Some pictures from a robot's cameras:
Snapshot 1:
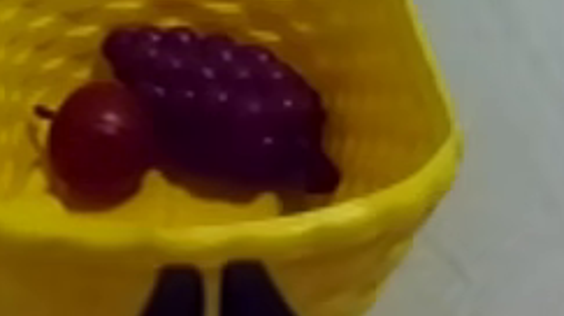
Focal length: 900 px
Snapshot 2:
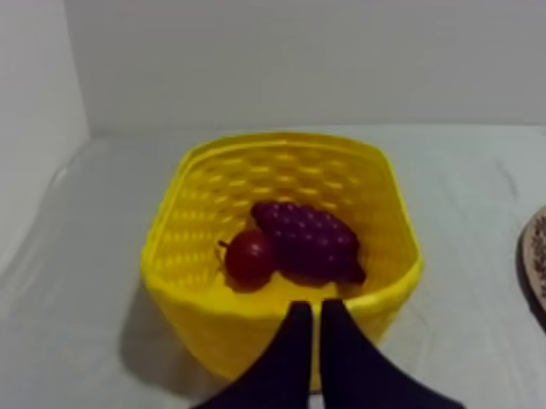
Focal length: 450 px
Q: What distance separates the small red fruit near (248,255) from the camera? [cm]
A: 39.1 cm or so.
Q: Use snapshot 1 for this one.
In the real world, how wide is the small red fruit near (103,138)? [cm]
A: Best guess: 5.0 cm.
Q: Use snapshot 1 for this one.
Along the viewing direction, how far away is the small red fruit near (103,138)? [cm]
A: About 38.2 cm.
